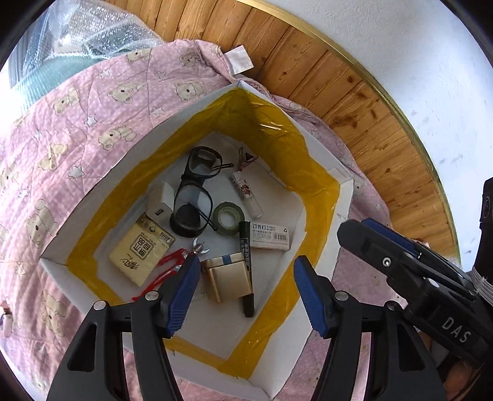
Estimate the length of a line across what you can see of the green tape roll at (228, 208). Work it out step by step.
Physical span ~ 4.8 cm
Edges: (220, 233), (234, 203)
Span in pixels = sqrt((234 - 220)**2 + (233 - 203)**2) = 33 px
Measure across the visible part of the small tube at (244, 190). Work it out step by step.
Physical span ~ 7.9 cm
Edges: (235, 172), (258, 217)
Span in pixels = sqrt((258 - 235)**2 + (217 - 172)**2) = 51 px
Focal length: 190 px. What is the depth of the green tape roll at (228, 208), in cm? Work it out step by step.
Distance from the camera = focal length * physical span / span in pixels = 190 * 4.8 / 33 = 27.6 cm
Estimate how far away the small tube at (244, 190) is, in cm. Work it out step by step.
Distance from the camera = focal length * physical span / span in pixels = 190 * 7.9 / 51 = 29.4 cm
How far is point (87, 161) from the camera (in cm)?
19.6
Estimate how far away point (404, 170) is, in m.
0.349
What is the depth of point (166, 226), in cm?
22.5
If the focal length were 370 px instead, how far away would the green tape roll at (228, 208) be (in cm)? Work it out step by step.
Distance from the camera = focal length * physical span / span in pixels = 370 * 4.8 / 33 = 53.8 cm
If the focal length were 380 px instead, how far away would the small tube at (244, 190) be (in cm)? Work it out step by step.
Distance from the camera = focal length * physical span / span in pixels = 380 * 7.9 / 51 = 58.9 cm
